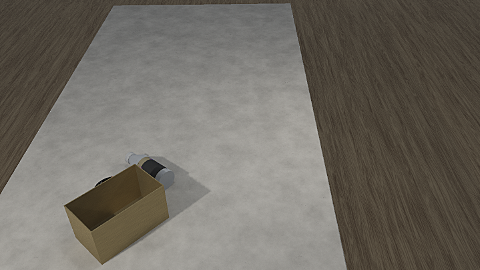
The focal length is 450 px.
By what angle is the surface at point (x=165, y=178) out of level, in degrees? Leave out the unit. 90
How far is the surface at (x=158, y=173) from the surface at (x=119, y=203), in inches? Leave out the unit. 4.5
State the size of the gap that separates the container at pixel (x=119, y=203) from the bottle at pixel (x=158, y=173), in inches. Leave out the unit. 1.2
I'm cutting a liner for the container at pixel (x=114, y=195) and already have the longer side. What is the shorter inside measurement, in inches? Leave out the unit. 4.0
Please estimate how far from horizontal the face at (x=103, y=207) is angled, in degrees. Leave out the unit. 90
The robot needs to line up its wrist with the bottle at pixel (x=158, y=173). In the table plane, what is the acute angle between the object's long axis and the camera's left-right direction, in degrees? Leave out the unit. 40
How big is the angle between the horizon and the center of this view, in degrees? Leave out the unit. 37
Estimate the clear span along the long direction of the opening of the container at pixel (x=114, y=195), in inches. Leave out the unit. 6.9
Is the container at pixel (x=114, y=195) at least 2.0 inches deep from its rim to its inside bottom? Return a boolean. true
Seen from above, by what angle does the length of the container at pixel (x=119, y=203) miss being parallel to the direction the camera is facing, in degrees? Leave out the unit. 45
